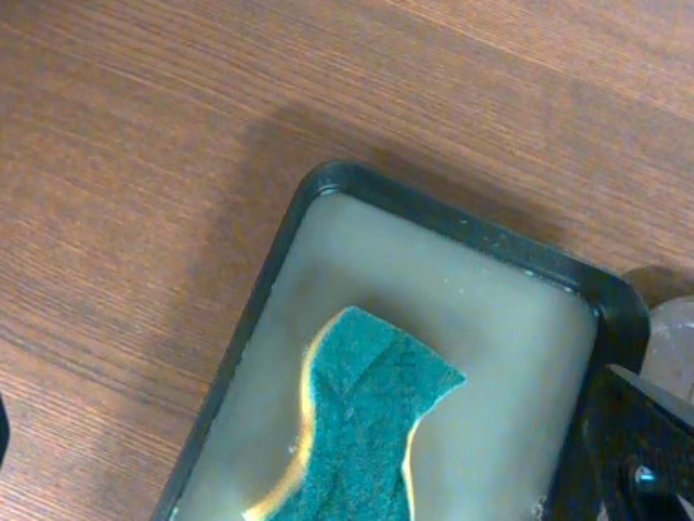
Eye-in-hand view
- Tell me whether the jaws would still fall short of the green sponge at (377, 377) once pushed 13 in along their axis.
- No
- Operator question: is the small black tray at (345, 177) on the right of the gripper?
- Yes
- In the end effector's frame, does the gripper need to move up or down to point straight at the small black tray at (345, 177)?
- Down
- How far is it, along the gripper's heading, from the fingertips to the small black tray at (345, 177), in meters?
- 0.228 m
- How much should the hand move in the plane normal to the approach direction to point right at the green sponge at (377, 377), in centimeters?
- Right by 3.8 cm, then down by 13.2 cm
